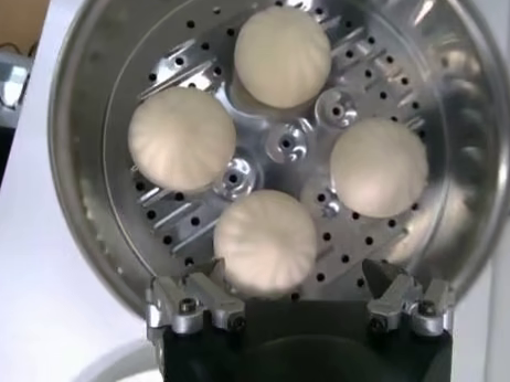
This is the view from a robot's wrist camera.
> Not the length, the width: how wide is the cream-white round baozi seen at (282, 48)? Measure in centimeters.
about 7.1 cm
